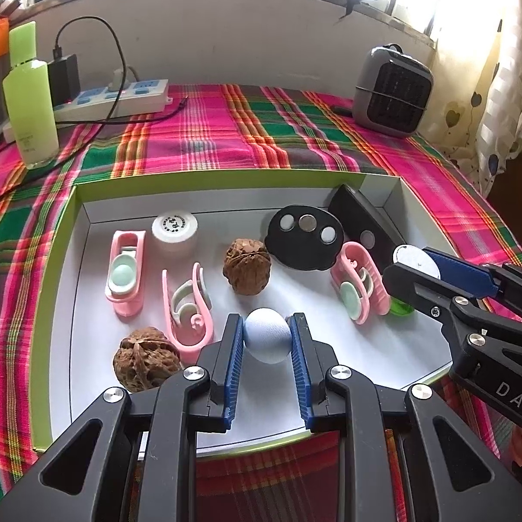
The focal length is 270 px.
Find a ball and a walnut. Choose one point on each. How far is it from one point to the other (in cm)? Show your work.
Ball: at (266, 331), depth ≈ 10.9 cm
Walnut: at (247, 259), depth ≈ 12.5 cm
Difference across the image ≈ 3.1 cm
Depth difference = 12.5 − 10.9 = 1.6 cm
Total distance = √(difference across the image² + depth difference²) = √(3.1² + 1.6²) = 3.5 cm
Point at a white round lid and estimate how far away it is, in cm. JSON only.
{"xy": [408, 255], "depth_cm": 14.0}
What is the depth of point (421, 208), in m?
0.176
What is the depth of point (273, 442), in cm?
7.2
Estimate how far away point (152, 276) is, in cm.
14.2
